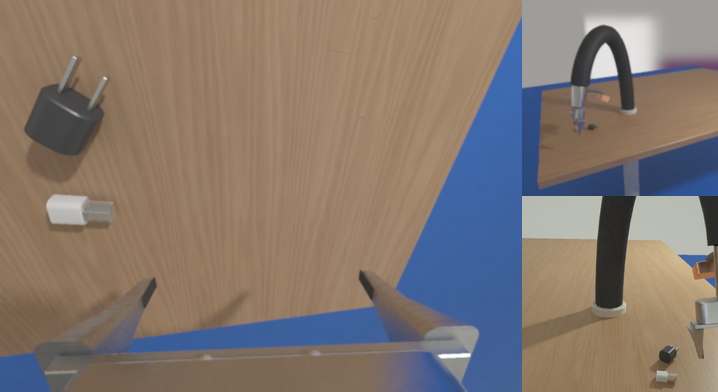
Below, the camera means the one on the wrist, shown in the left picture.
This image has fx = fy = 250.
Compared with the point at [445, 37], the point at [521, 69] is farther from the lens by 31.7 inches.
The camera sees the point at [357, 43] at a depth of 5.4 inches.
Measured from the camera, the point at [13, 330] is 8.5 inches away.
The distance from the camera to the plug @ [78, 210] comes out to 5.9 inches.
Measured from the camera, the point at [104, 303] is 8.5 inches away.
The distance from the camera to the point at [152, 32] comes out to 4.7 inches.
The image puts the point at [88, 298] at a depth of 8.2 inches.
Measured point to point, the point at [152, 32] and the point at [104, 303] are 8.3 inches apart.
